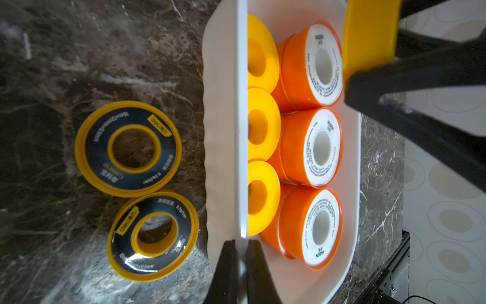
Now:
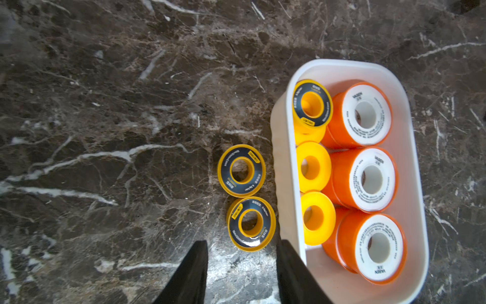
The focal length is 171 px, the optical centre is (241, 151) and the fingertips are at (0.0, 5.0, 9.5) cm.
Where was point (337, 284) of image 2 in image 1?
[277, 277]
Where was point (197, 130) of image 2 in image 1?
[24, 65]
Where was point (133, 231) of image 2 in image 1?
out of view
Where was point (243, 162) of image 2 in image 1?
[143, 134]
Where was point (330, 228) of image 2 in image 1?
[274, 209]
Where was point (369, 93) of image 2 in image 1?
[328, 40]
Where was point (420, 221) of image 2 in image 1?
[356, 195]
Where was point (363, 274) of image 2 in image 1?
[306, 261]
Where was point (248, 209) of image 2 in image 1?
[150, 214]
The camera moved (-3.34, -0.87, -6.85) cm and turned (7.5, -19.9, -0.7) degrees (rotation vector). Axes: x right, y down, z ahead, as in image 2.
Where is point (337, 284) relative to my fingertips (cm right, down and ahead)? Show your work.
Same point in image 1: (277, 277)
Lens distortion: small
With the camera's turn undone = (277, 277) rotated by (-7.5, 19.9, 0.7) degrees = (355, 342)
Parallax in y = 342 − 284 = 58 px
Pixels from centre = 342 − 151 = 191 px
Depth = (focal length × move down − pixels from centre × move ahead) / parallax = (171 × (-0.87) − 191 × (-6.85)) / 58 = (-148.77 − (-1308.35)) / 58 = 1159.58 / 58 = 20.0 cm
Right of the camera ≈ 11.4 cm
Down from the camera ≈ 14.7 cm
From the fingertips = (right, down, depth) − fingertips = (11.4, 14.7, 20.0) − (0.0, 5.0, 9.5) = (11.4, 9.7, 10.5) cm
Would closing now pinch that exact spot? no
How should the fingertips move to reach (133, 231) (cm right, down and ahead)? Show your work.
Same point in image 1: out of view, so can't triangulate
Depth by eye ≈ 17.5 cm
Right of the camera ≈ -11.1 cm
Down from the camera ≈ 7.7 cm
From the fingertips = (right, down, depth) − fingertips = (-11.1, 7.7, 17.5) − (0.0, 5.0, 9.5) = (-11.1, 2.7, 8.0) cm
Would closing now pinch that exact spot? no
